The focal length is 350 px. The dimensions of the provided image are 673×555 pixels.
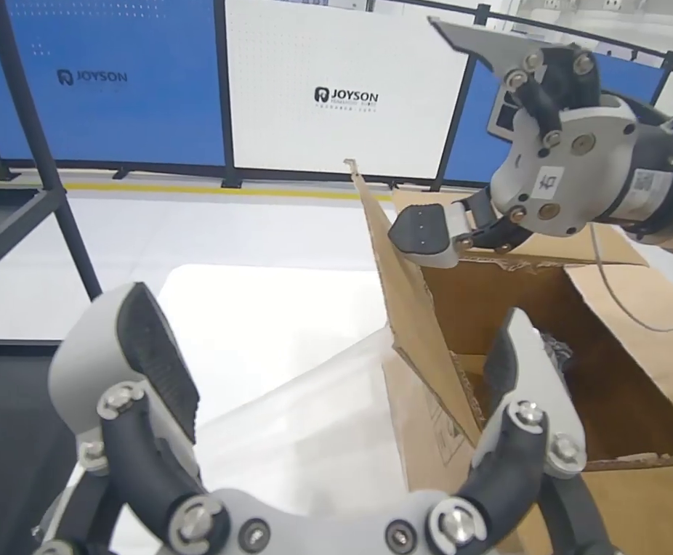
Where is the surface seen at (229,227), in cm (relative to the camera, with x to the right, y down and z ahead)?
(-63.2, -30.0, 204.4)

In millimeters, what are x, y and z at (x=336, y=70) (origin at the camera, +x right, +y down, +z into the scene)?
(-4, -1290, 2179)

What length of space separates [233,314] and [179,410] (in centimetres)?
41.6

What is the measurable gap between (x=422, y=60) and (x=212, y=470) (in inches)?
100.71

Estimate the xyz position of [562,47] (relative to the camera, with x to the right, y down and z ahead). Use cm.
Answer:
(10.0, -10.2, 15.3)

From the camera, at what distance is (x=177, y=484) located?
62 mm

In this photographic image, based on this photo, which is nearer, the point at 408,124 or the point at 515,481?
the point at 515,481

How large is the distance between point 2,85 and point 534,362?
2.961 m

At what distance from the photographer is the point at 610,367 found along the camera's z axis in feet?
1.163

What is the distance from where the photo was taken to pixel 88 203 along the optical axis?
81.80 inches

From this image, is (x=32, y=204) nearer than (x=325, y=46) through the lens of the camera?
Yes

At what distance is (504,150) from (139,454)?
10.218ft

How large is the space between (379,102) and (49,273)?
2138 mm

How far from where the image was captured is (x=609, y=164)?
17.3 centimetres

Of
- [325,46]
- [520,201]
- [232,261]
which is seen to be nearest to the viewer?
[520,201]

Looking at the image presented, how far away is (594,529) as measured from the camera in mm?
64

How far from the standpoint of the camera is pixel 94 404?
7.4 centimetres

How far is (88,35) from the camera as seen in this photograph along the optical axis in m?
1.850

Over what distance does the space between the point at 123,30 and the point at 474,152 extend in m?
2.401

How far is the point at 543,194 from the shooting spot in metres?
0.190

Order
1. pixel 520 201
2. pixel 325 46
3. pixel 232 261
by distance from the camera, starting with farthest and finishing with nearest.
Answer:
pixel 325 46
pixel 232 261
pixel 520 201

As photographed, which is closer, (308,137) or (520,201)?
(520,201)

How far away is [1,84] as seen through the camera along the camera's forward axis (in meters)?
1.903
